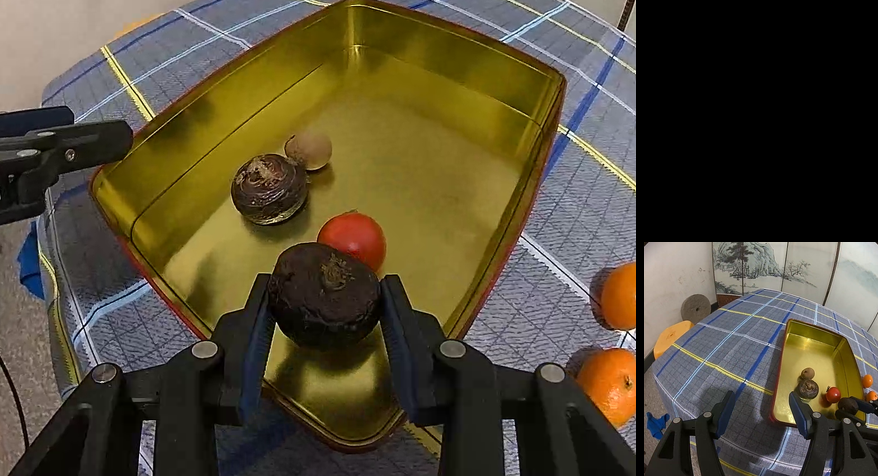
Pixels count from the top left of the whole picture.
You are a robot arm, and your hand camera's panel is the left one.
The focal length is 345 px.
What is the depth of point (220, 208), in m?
0.19
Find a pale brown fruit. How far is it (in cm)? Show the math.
Position in the image: (310, 150)
Endpoints: (293, 135), (329, 162)
Apparent size = √((329 − 293)² + (162 − 135)²) = 45 px
Actual size ≈ 2.5 cm
Distance = focal length × actual size ÷ apparent size = 345 × 2.5 ÷ 45 = 19.2 cm
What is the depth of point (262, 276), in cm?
11.4
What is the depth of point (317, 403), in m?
0.13
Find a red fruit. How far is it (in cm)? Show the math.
Position in the image: (353, 239)
Endpoints: (327, 220), (386, 252)
Apparent size = √((386 − 327)² + (252 − 220)²) = 67 px
Actual size ≈ 2.9 cm
Distance = focal length × actual size ÷ apparent size = 345 × 2.9 ÷ 67 = 14.9 cm
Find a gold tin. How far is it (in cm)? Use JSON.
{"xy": [441, 25], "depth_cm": 21.2}
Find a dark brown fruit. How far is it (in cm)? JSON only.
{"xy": [269, 189], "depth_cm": 16.5}
